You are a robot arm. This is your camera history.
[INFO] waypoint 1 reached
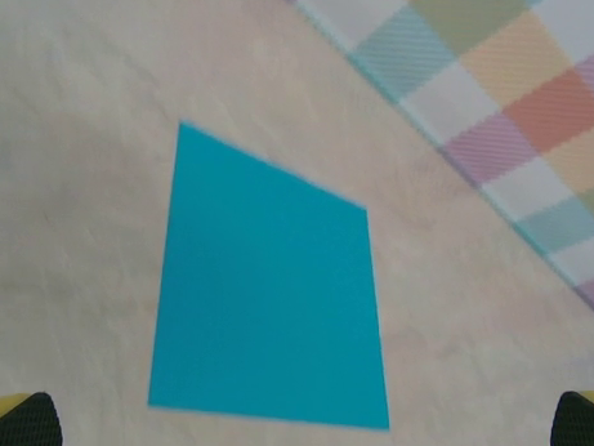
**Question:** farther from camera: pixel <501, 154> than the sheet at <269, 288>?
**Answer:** yes

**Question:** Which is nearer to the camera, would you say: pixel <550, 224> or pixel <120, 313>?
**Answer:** pixel <120, 313>

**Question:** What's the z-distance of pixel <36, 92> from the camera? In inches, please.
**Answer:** 11.7 inches

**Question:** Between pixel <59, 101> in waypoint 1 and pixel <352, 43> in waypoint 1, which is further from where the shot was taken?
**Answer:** pixel <352, 43> in waypoint 1

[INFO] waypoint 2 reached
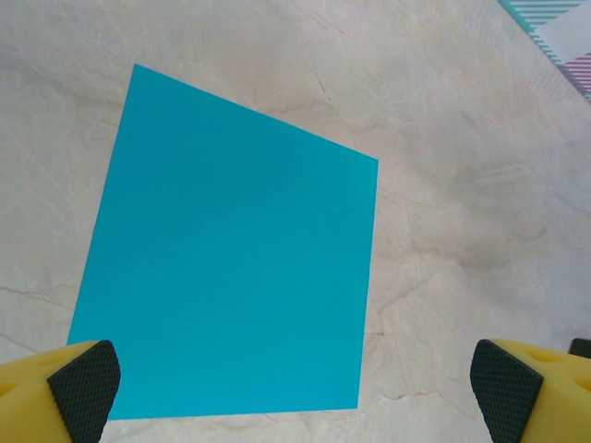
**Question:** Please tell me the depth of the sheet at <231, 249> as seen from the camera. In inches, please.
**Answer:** 9.1 inches

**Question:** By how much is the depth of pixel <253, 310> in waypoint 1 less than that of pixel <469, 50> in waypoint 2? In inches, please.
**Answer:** 2.4 inches

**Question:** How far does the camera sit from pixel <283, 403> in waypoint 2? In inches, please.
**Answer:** 9.4 inches

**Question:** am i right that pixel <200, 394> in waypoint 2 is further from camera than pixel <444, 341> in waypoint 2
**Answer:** no

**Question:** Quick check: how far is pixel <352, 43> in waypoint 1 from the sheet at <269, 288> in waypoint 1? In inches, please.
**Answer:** 14.1 inches

